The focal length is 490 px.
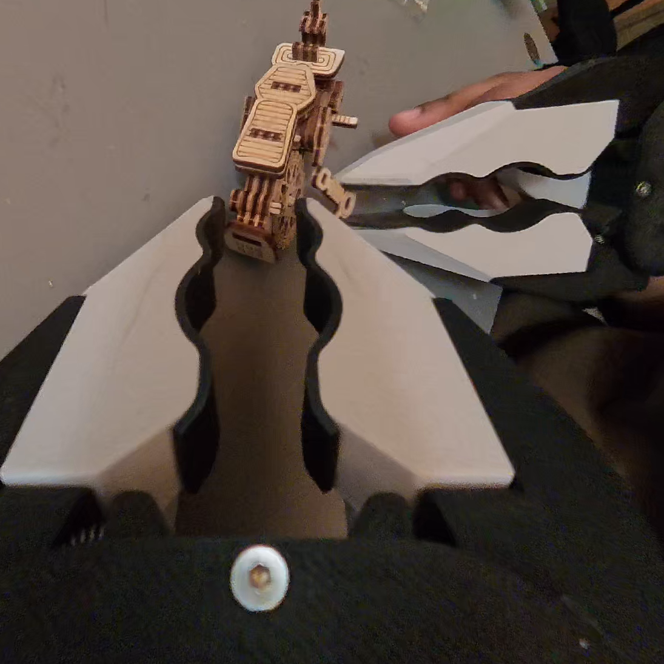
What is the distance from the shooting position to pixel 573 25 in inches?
69.56

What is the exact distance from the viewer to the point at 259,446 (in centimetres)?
16.2

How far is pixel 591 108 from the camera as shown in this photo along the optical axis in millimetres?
172

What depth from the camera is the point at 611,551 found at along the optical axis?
0.219ft

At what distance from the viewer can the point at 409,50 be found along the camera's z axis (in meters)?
0.278

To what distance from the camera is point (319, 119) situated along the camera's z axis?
14.9 cm

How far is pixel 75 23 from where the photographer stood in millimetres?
122

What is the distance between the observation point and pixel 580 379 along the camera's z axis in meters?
0.315

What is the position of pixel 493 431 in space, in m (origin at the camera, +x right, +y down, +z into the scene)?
(0.022, 0.013, 0.077)

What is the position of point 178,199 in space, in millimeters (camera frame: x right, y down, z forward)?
(-50, -43, 145)

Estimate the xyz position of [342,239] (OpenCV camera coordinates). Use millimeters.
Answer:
(2, -22, 111)

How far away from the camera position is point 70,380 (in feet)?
0.243

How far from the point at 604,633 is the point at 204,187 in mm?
141
